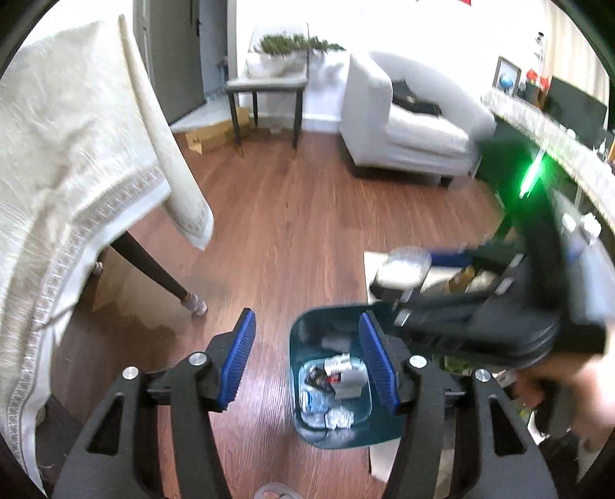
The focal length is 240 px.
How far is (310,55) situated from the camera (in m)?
1.08

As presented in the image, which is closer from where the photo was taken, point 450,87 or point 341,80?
point 450,87

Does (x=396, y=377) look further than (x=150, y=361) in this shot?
No

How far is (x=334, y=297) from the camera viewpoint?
697 mm

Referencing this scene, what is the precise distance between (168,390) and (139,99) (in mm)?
321

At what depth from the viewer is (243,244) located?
81.0cm

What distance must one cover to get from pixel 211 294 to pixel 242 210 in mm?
388

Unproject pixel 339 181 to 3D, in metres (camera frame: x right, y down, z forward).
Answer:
(0.162, -0.351, 1.092)

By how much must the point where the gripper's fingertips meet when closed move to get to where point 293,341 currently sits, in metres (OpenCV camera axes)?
(-0.018, 0.104, 0.229)

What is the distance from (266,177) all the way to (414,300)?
1.06 meters

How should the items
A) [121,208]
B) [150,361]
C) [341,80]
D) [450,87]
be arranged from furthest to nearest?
[341,80] > [450,87] > [150,361] > [121,208]

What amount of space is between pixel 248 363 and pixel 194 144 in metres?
1.34

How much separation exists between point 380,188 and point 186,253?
0.91m

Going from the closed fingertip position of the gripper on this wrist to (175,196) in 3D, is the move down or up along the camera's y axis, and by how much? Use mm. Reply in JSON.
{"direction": "up", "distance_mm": 126}

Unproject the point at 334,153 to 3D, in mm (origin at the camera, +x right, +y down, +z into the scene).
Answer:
(167, -589, 1284)

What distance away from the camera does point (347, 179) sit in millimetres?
1106

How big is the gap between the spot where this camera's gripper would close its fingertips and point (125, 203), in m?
0.26

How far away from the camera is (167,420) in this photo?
1.382 ft

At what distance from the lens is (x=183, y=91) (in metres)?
1.68

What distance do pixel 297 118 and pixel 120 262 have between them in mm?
1044

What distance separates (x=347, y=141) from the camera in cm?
108.2

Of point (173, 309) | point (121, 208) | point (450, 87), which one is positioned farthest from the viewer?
point (450, 87)

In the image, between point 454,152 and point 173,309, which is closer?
point 173,309

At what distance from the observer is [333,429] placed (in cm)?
43.9

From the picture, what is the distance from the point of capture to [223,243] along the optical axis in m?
0.81

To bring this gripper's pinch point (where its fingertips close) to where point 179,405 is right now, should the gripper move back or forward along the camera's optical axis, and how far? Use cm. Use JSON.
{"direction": "back", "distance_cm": 7.5}

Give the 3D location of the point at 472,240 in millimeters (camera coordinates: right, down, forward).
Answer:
(776, -64, 898)
